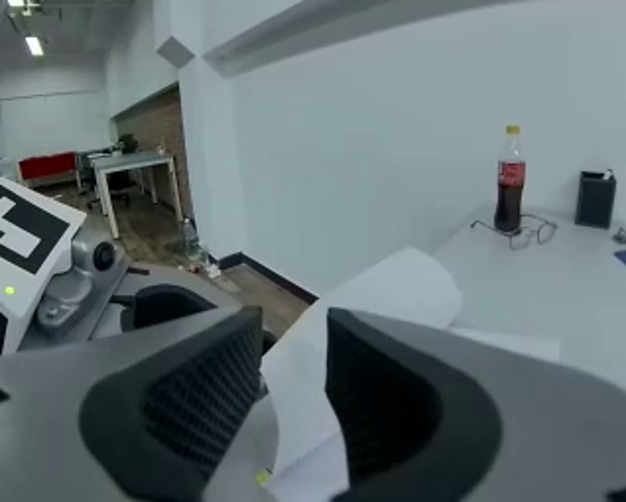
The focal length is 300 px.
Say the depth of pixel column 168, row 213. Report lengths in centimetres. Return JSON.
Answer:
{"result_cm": 353.5}
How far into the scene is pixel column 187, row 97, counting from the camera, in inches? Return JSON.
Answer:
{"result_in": 70.4}
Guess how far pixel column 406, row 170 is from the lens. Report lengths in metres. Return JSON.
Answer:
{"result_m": 1.034}
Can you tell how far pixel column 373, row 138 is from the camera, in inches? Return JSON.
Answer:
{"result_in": 42.7}
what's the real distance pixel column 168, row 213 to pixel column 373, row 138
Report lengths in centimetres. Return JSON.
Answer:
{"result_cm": 322.0}
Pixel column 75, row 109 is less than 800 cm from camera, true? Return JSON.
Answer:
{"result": true}
